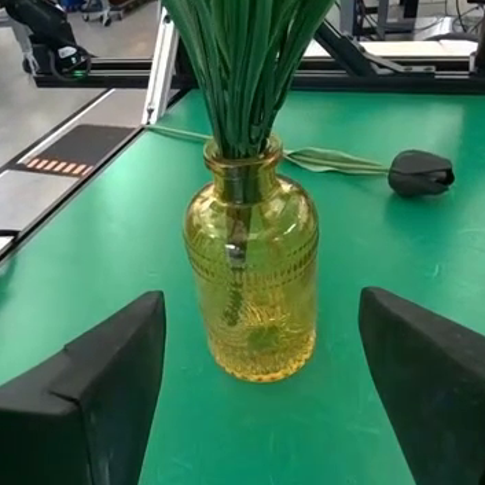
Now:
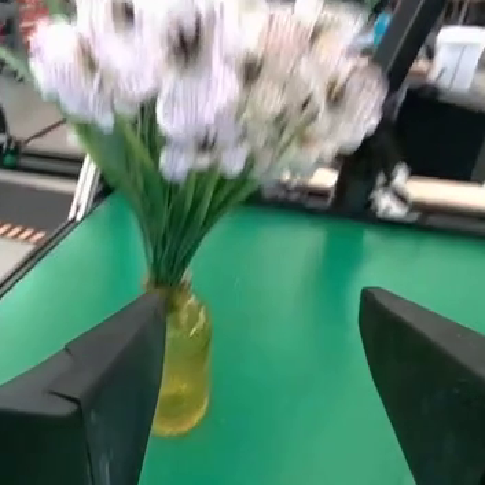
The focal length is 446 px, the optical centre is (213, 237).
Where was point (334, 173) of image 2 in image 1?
[471, 41]
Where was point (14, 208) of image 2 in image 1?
[108, 150]
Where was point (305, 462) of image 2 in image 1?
hidden
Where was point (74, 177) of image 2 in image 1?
[147, 84]
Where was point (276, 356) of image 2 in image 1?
[407, 265]
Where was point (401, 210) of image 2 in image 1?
out of view
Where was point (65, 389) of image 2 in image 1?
on the gripper
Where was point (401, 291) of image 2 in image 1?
out of view
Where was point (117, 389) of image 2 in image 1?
on the gripper
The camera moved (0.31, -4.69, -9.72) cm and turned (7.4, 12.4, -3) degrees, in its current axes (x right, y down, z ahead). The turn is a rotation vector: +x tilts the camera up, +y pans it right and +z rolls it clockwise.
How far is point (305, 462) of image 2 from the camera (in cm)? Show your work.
In image 1: hidden, so can't triangulate
Depth by eye: about 32.8 cm
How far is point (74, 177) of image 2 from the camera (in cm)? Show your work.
In image 1: (147, 84)
Lens distortion: small
Without the rotation = (147, 84) rotated by (-7.4, -12.4, 3) degrees = (55, 134)
Shift in y = 134 - 177 = -43 px
Pixels from centre = 134 - 237 = -103 px
Depth = (focal length * move down - pixels from centre * move ahead) / shift = (446 * (-4.69) - (-103) * (-9.72)) / (-43) = (-2091.74 - 1001.16) / (-43) = -3092.9 / (-43) = 71.9 cm
